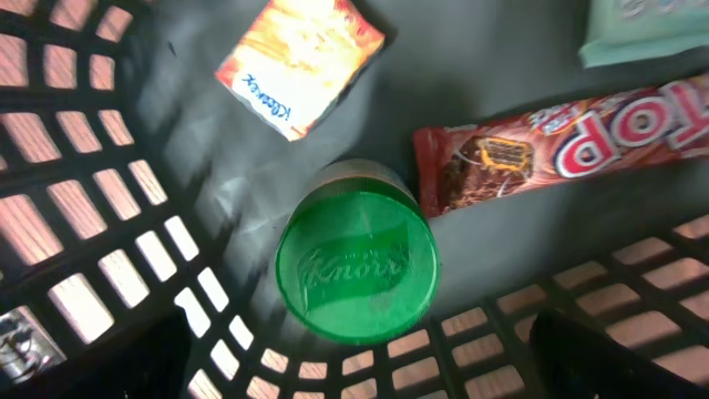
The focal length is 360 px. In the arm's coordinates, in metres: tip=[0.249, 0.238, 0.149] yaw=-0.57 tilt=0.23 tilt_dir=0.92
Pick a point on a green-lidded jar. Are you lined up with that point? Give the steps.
Green-lidded jar: at (357, 266)
Going straight down, the gripper lands at: (352, 259)
Gap right in the picture: about 0.002 m
Gap up in the picture: about -0.003 m
Picture right, in the arm's axes = (cos(yaw), sin(yaw)) = (cos(-0.57), sin(-0.57)) = (0.842, -0.540)
Picture up, in the arm's axes = (-sin(yaw), cos(yaw)) = (0.540, 0.842)
Move = gap right * picture right + gap up * picture up = 0.002 * (0.842, -0.540) + (-0.003) * (0.540, 0.842) = (0.000, -0.004) m
New position = tip + move = (0.249, 0.238) + (0.000, -0.004) = (0.249, 0.234) m
Length of the move = sqrt(0.000^2 + (-0.004)^2) = 0.004 m
Lined up (within 0.02 m)? 0.004 < 0.02, so yes
